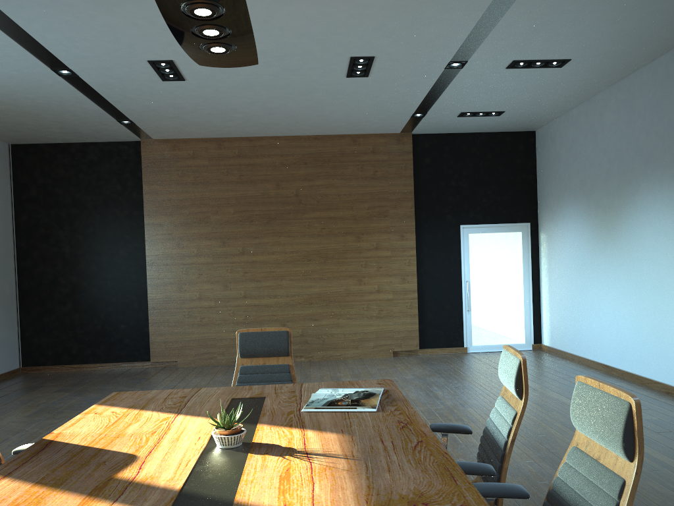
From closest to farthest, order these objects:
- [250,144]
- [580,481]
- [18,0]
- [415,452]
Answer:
[580,481] < [415,452] < [18,0] < [250,144]

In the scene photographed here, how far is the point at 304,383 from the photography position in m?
3.76

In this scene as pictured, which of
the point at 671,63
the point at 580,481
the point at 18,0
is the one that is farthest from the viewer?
the point at 671,63

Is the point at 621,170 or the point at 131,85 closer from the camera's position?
the point at 131,85

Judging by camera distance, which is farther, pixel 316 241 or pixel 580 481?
pixel 316 241

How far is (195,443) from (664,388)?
5.86 meters

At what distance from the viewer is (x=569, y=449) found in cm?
215

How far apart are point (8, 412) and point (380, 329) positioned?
5.45m

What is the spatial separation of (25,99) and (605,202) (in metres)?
7.45

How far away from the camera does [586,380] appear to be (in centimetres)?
205

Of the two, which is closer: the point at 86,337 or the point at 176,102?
the point at 176,102

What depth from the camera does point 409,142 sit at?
31.7ft

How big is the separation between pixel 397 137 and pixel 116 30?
17.6 ft

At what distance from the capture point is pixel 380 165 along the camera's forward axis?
9.65 metres

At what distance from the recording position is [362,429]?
2662 millimetres

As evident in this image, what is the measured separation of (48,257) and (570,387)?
8.07 m

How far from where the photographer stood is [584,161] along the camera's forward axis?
8206mm

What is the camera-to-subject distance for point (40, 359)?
31.2ft

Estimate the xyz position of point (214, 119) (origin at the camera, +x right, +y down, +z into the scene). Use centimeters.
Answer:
(-176, -230, 836)

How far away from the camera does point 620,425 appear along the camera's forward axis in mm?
1783

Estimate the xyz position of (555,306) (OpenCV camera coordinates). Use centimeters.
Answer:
(351, 42, 934)

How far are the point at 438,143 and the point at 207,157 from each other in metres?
3.85

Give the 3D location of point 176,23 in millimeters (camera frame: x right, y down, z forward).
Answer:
(-642, -1023, 2326)
